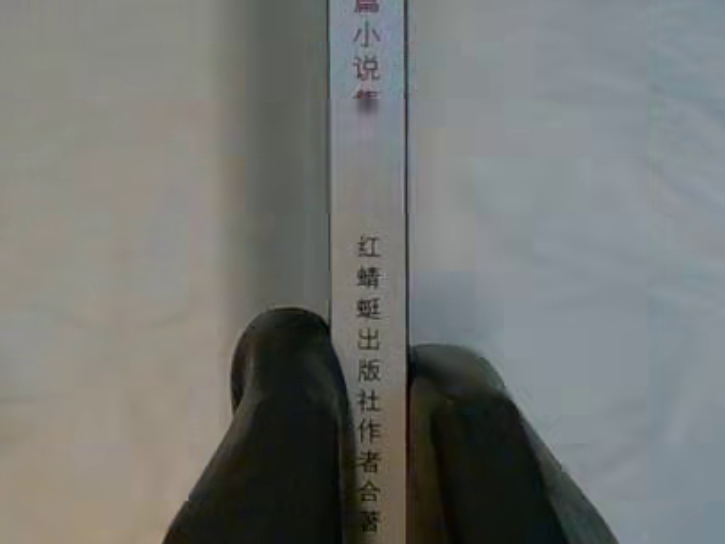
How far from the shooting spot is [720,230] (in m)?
0.400

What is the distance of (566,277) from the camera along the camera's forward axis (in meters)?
0.383

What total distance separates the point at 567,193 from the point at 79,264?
0.949 ft

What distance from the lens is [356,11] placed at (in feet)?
0.290

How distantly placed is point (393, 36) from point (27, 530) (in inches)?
11.10

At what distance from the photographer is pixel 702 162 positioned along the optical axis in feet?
1.465

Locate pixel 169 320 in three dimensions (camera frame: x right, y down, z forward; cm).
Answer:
(-10.2, 2.6, 38.2)

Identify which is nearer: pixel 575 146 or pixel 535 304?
pixel 535 304

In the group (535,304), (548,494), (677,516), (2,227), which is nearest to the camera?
(548,494)

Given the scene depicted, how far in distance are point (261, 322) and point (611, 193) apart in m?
0.375

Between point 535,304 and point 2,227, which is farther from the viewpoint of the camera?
point 2,227

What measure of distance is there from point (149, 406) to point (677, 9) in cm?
51.2

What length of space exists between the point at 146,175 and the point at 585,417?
0.328 metres

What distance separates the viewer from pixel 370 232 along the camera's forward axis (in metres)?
0.088

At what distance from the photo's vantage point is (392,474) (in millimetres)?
86

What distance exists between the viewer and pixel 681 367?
0.335 meters

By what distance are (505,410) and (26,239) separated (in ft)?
1.433

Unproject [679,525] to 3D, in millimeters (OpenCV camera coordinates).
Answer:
(122, 98, 289)

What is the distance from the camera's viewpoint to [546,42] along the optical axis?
58.3cm

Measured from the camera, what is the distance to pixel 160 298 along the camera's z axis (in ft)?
1.297

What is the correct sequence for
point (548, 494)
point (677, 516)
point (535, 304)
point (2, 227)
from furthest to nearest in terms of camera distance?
point (2, 227) > point (535, 304) > point (677, 516) > point (548, 494)

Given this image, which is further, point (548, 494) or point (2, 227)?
point (2, 227)

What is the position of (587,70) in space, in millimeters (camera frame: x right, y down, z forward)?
(160, -143, 542)
